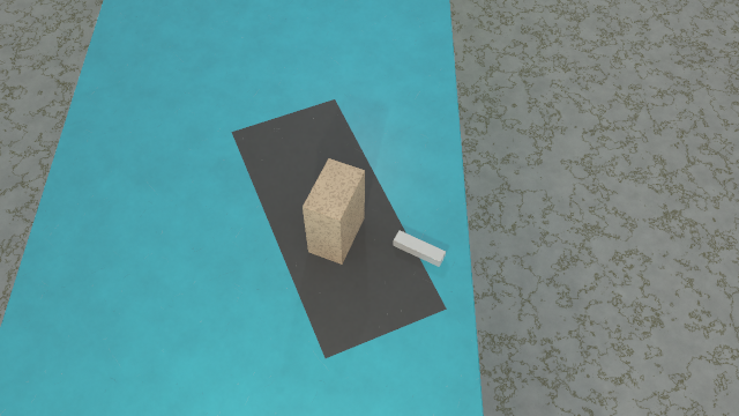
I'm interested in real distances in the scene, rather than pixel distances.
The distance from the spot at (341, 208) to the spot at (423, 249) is 7.8 inches.
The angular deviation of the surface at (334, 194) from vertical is 90 degrees.
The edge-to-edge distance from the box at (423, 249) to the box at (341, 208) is 2.8 inches.
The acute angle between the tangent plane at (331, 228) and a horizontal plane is 90 degrees.
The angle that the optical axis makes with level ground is 58 degrees.
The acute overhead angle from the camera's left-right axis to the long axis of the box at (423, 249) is 28 degrees.
